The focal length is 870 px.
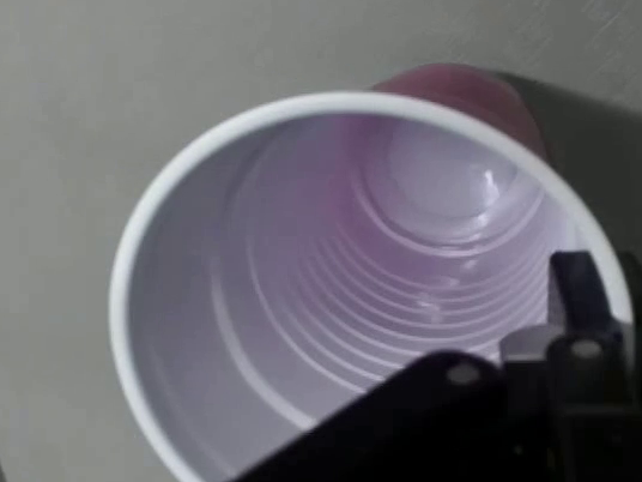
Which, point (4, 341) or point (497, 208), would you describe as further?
point (4, 341)

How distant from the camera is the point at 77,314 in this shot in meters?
0.349

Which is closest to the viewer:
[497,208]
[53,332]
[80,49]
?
[497,208]

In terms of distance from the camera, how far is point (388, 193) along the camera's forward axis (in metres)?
0.245

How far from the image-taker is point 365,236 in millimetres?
240

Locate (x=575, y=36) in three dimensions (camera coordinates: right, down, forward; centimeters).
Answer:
(7.5, -6.1, 25.0)

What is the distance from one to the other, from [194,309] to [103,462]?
214 millimetres

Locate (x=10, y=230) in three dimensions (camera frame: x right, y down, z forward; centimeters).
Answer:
(-11.3, -0.4, 34.1)

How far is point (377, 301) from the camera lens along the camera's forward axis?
0.759 ft

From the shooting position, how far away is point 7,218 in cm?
33.8

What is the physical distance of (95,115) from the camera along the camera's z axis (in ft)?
1.013

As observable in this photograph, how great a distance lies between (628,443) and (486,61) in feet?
0.608

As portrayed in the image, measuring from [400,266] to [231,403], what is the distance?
2.73 inches

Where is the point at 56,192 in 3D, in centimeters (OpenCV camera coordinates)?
(-9.3, -1.8, 32.7)

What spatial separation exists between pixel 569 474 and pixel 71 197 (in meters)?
0.266

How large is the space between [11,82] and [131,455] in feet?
0.514

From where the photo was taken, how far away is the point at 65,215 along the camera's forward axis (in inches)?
13.01

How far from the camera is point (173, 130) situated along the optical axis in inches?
11.91

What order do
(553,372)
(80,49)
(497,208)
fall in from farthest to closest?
(80,49), (497,208), (553,372)

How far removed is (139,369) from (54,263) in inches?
7.08

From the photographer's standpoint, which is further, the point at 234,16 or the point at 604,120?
the point at 234,16

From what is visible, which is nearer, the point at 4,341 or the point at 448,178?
the point at 448,178

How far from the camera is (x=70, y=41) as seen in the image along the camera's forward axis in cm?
29.9
